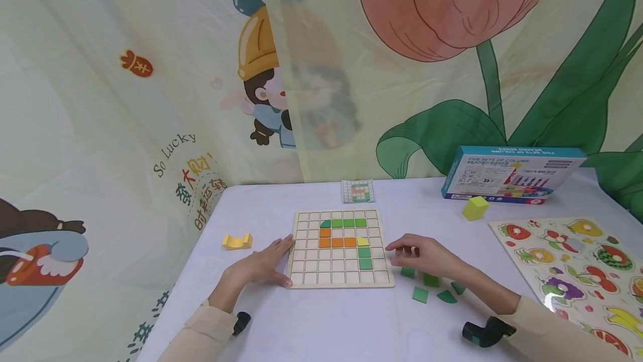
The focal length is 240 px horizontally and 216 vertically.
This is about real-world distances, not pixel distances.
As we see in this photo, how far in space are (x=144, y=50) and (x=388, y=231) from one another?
69.5 centimetres

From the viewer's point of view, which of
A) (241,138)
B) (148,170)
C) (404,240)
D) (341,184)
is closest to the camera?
(404,240)

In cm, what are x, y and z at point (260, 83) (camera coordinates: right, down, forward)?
(-13.8, -23.9, 52.0)

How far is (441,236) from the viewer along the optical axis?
53.5 cm

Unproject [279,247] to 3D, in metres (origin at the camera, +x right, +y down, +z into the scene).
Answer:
(-0.092, 0.155, 0.504)

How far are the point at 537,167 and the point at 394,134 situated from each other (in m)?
0.30

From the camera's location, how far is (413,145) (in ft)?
1.98

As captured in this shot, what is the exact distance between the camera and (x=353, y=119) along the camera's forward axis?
1.832ft

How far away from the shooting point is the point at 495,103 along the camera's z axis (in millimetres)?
508

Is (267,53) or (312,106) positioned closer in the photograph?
(267,53)

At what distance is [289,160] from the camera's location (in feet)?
2.20

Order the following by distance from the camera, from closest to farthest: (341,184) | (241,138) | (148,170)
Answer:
1. (148,170)
2. (241,138)
3. (341,184)

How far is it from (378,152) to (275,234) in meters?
0.35

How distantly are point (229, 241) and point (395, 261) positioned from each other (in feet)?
1.23

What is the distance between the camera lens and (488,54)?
44.1 cm

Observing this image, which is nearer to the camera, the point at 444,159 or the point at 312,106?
the point at 312,106

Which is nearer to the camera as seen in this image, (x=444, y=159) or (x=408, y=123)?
(x=408, y=123)

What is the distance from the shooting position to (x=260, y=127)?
0.60 meters

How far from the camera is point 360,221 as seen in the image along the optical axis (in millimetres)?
590

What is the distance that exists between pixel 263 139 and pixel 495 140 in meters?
0.58

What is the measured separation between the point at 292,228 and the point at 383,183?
29.5 cm

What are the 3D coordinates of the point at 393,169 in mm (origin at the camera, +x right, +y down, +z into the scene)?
(199, -38, 665)

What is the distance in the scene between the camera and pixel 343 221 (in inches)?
23.46
